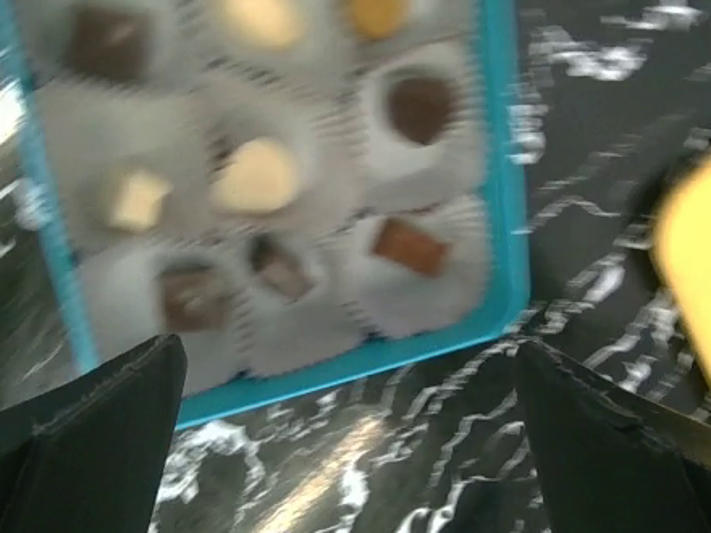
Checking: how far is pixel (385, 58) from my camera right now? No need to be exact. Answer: Pixel (385, 58) sits about 27cm away.
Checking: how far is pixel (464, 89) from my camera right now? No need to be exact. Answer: Pixel (464, 89) sits about 29cm away.
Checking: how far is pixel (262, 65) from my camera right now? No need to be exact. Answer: Pixel (262, 65) sits about 25cm away.
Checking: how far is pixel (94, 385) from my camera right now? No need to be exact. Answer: Pixel (94, 385) sits about 11cm away.
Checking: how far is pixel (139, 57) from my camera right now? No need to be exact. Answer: Pixel (139, 57) sits about 24cm away.
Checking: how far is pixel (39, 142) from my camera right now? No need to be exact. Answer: Pixel (39, 142) sits about 23cm away.
